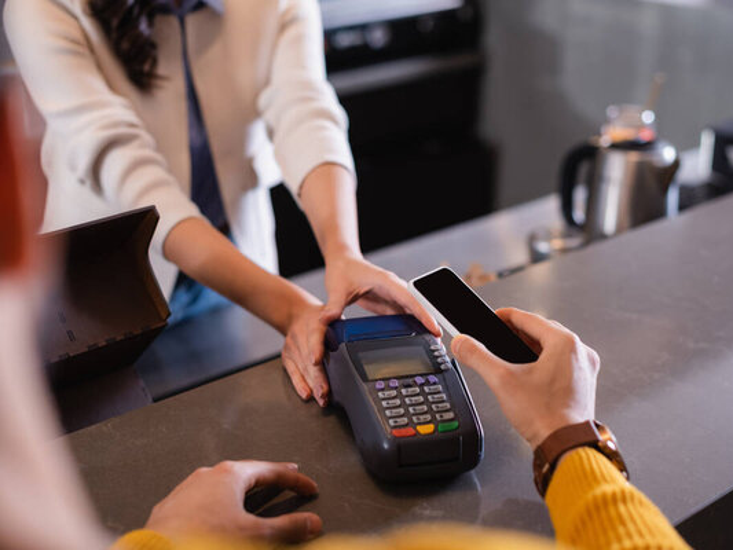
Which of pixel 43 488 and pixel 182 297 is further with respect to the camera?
pixel 182 297

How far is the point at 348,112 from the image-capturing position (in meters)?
3.20

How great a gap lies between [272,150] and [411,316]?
693 mm

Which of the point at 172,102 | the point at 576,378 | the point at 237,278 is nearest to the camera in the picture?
the point at 576,378

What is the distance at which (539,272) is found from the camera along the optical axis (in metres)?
1.13

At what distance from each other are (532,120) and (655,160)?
1972 mm

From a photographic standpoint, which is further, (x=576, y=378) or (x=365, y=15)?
(x=365, y=15)

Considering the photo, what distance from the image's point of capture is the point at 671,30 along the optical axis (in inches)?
109

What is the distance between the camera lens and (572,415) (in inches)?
26.0

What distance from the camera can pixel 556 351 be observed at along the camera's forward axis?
70 centimetres

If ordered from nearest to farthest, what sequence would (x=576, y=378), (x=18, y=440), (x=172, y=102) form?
(x=18, y=440), (x=576, y=378), (x=172, y=102)

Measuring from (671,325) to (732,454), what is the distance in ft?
0.86

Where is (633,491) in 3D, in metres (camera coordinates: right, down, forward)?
(0.20, 0.16, 0.60)

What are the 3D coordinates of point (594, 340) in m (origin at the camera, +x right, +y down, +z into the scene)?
(0.27, 0.08, 0.95)

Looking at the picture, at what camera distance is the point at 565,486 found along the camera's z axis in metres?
0.62

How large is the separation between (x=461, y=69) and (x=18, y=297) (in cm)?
325

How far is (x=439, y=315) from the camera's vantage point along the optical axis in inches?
31.9

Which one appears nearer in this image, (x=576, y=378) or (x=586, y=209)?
(x=576, y=378)

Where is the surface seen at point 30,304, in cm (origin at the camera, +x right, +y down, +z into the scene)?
(-17, 1, 41)

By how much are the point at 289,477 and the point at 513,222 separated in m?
1.19

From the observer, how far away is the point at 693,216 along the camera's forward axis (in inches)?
51.3

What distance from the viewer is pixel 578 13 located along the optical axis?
3093 mm

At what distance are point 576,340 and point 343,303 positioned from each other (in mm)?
326
